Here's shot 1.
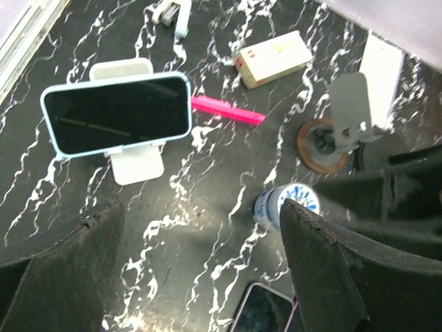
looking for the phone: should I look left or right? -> Left
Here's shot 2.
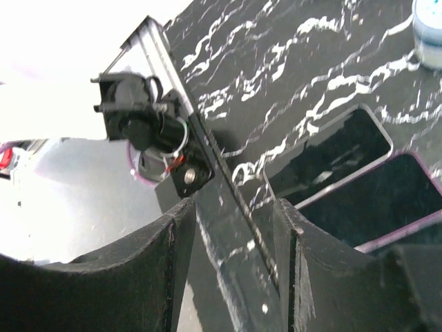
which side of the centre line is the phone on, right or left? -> Right
